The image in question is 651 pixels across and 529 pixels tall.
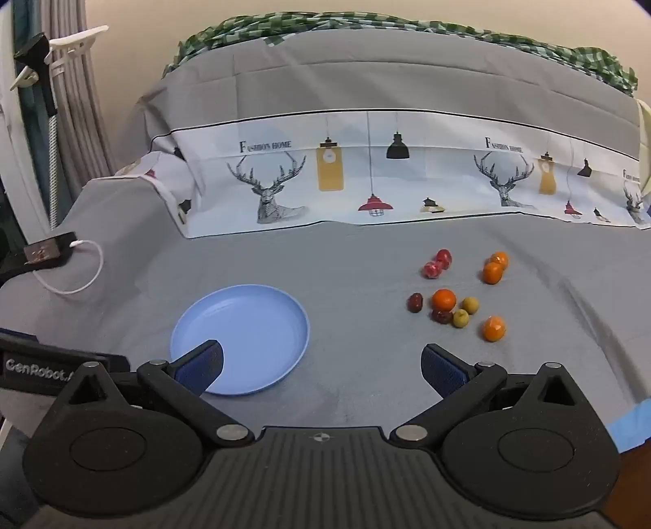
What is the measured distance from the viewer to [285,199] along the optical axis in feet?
2.320

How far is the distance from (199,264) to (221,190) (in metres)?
0.227

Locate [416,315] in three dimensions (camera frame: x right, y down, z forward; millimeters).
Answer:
(137, 65, 436)

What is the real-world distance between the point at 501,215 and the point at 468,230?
0.125m

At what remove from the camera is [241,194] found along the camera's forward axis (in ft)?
2.324

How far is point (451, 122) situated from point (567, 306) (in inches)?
19.43

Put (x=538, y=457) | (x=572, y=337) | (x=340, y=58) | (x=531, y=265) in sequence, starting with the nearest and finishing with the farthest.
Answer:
(x=538, y=457) → (x=572, y=337) → (x=531, y=265) → (x=340, y=58)

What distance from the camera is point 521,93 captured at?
567mm

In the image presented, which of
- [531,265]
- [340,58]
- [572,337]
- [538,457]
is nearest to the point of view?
[538,457]

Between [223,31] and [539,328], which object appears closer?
[539,328]

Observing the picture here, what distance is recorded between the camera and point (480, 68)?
560 mm

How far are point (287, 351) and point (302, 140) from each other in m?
0.511

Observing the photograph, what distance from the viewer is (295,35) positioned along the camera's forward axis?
0.580 metres

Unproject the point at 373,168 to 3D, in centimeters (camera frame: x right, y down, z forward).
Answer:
(11.9, -25.0, 69.7)

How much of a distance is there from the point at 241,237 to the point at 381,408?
45.4 cm

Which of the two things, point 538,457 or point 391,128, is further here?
point 391,128

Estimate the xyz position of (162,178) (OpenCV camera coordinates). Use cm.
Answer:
(-36.0, -21.1, 58.9)

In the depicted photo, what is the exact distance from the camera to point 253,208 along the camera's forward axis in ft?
2.291

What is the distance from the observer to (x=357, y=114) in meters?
0.642

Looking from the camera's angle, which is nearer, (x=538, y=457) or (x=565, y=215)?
(x=538, y=457)

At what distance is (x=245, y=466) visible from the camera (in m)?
0.046

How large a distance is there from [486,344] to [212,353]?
0.384 m

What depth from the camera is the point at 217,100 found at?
63.5cm
